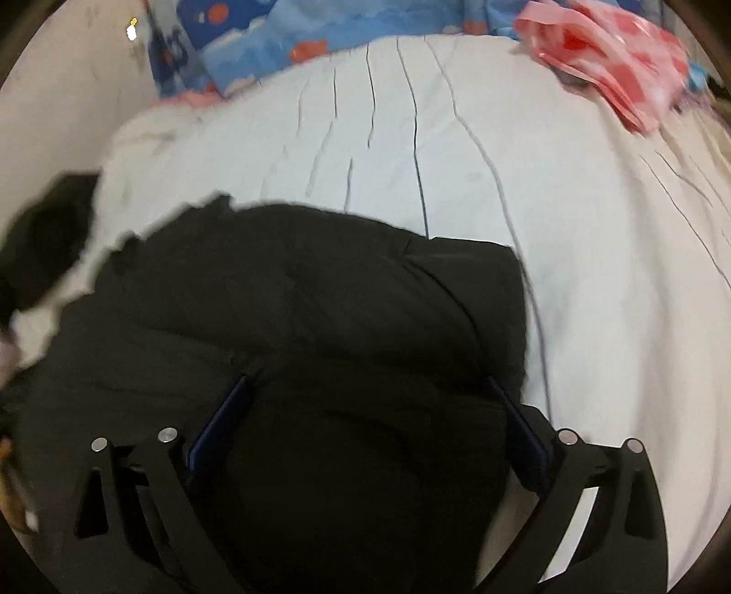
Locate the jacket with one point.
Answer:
(297,297)

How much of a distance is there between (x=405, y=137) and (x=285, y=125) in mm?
203

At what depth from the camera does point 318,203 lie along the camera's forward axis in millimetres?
228

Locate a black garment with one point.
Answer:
[46, 238]

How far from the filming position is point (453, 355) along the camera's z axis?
11.7 centimetres

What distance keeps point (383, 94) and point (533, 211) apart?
0.276 meters

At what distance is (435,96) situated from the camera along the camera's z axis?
270mm

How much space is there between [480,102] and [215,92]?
71.0 cm

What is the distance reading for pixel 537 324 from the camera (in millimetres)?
124

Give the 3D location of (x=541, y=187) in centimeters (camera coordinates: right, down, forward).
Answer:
(12.7, -8.0, 16.4)

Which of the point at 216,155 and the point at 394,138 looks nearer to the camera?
the point at 394,138

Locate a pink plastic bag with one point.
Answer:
[612, 60]

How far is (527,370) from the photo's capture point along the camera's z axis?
0.379 ft

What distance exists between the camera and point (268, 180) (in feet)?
0.933

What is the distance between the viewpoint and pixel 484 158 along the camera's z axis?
0.195m

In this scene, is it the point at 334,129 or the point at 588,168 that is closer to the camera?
the point at 588,168

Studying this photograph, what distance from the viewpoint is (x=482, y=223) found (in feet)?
0.544

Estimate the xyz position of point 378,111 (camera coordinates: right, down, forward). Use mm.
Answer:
(15, -228, 289)

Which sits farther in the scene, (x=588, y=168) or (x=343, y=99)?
(x=343, y=99)

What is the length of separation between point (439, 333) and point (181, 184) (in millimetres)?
483
